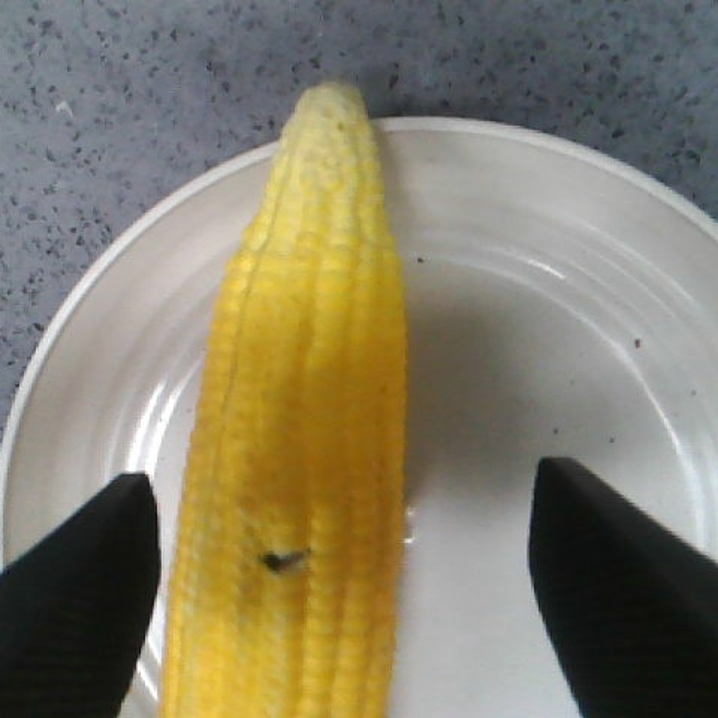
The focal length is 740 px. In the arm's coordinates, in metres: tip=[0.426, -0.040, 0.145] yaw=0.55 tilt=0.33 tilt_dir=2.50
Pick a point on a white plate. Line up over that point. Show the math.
White plate: pixel (594, 325)
Where the gripper would land: (353, 485)
Error right in the picture ≈ 0.053 m
Error up in the picture ≈ 0.027 m
Picture right, in the arm's axes = (cos(yaw), sin(yaw)) = (cos(0.55), sin(0.55)) = (0.853, 0.523)
Picture up, in the arm's axes = (-sin(yaw), cos(yaw)) = (-0.523, 0.853)
Move = error right * picture right + error up * picture up = 0.053 * (0.853, 0.523) + 0.027 * (-0.523, 0.853) = (0.031, 0.051) m
New position = tip + move = (0.426, -0.040) + (0.031, 0.051) = (0.457, 0.011) m
Distance to move = sqrt(0.031^2 + 0.051^2) = 0.060 m
Lined up to begin with (within 0.02 m)? 0.060 >= 0.02, so no
